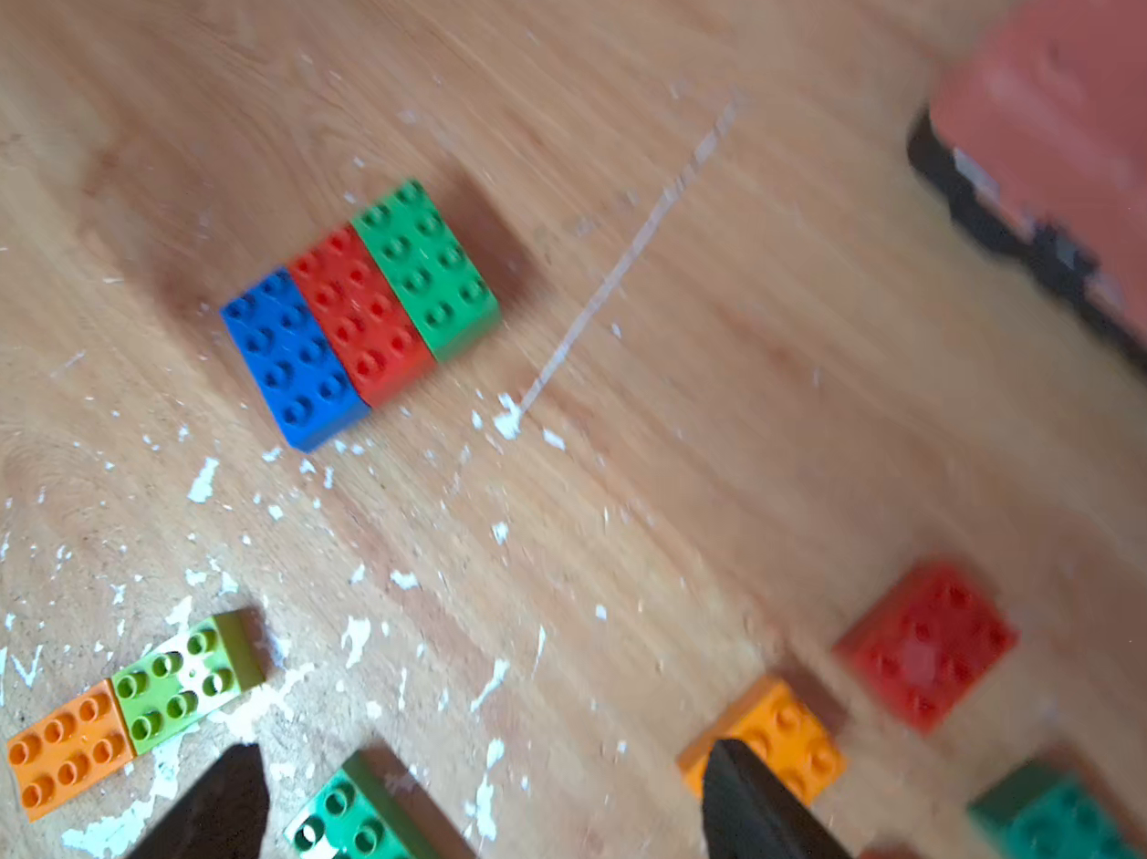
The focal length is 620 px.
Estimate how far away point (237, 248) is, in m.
0.301
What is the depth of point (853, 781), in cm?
22.6
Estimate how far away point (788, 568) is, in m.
0.242
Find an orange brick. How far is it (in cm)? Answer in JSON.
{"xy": [74, 746], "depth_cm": 24.6}
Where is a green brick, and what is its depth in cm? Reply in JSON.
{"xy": [1042, 818], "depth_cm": 20.2}
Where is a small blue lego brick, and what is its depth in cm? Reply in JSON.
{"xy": [299, 374], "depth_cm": 24.0}
